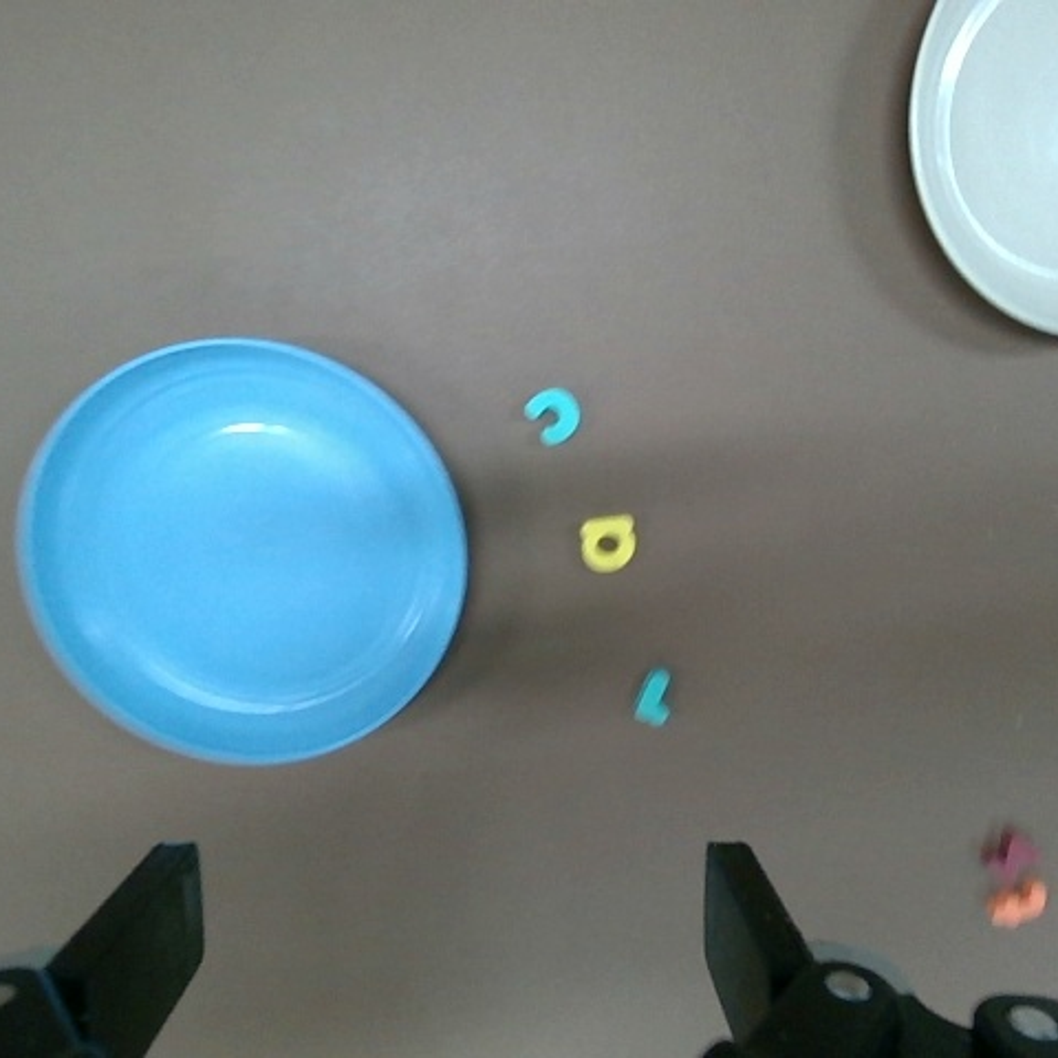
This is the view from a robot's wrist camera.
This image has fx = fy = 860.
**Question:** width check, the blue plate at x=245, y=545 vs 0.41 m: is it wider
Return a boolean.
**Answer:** False

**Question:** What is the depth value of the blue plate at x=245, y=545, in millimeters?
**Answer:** 400 mm.

